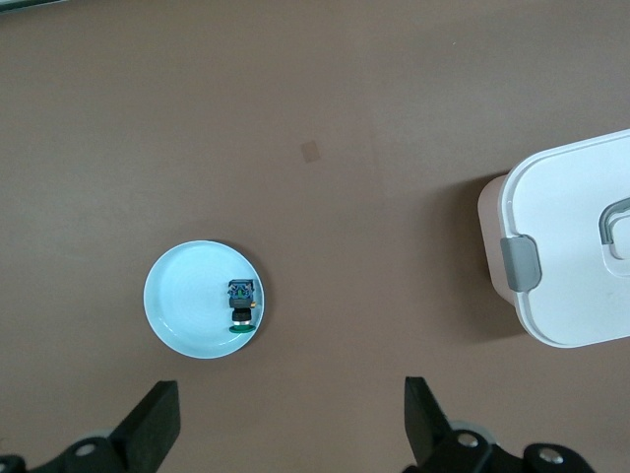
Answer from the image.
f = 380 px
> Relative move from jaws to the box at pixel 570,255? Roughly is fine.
30 cm to the right, 2 cm up, 27 cm forward
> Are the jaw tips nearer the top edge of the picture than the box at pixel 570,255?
no
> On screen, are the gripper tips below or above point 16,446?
above
